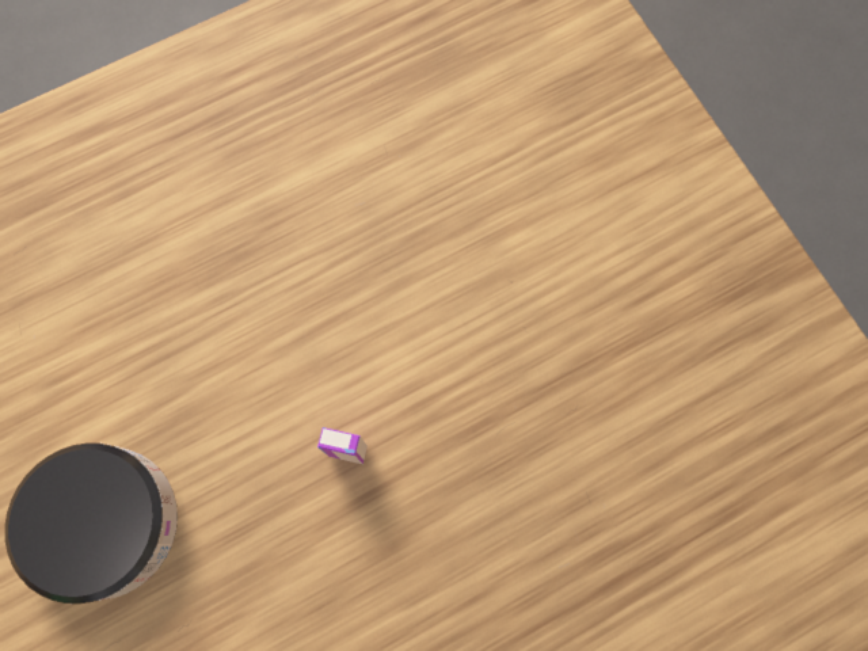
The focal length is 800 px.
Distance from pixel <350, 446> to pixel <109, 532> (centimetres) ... 13.8 cm
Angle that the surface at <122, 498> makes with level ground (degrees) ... 0 deg
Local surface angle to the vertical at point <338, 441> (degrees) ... 90 deg
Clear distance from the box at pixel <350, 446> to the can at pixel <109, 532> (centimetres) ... 9.1 cm
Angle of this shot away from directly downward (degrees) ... 15 deg
